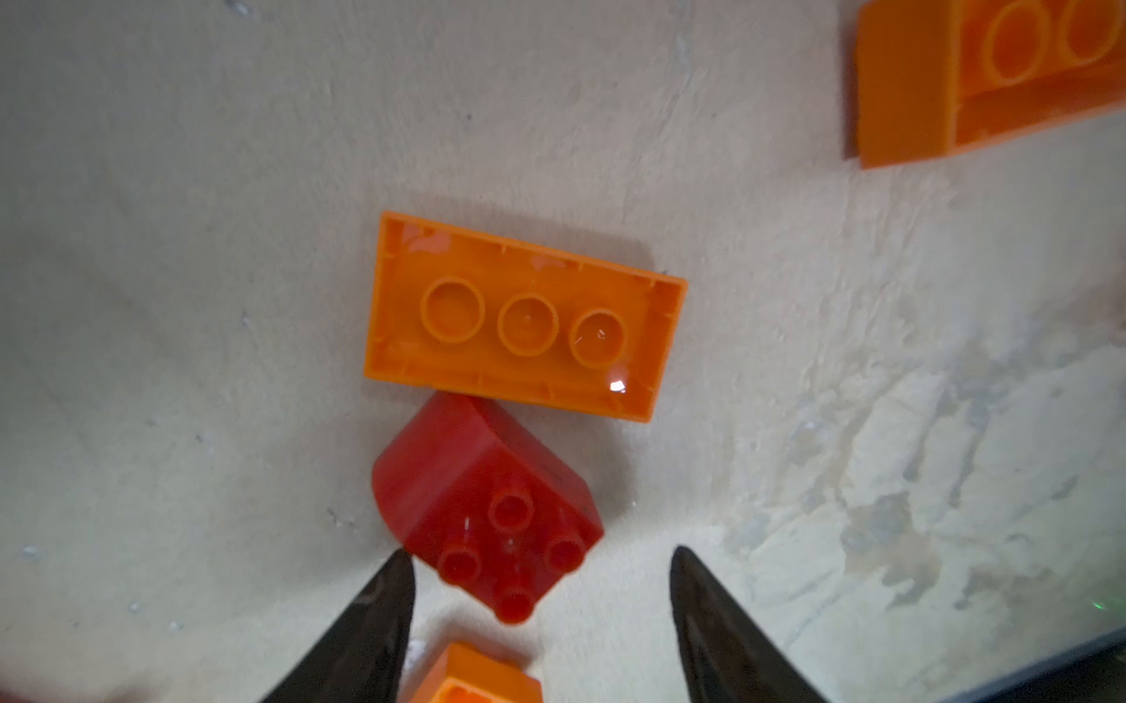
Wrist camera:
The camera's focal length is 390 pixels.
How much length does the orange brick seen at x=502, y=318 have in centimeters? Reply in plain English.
Around 6.3 cm, longest side.
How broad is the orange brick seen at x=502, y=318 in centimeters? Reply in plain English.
Something like 3.1 cm.
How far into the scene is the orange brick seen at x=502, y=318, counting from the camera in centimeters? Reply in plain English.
Maybe 8.1 cm.
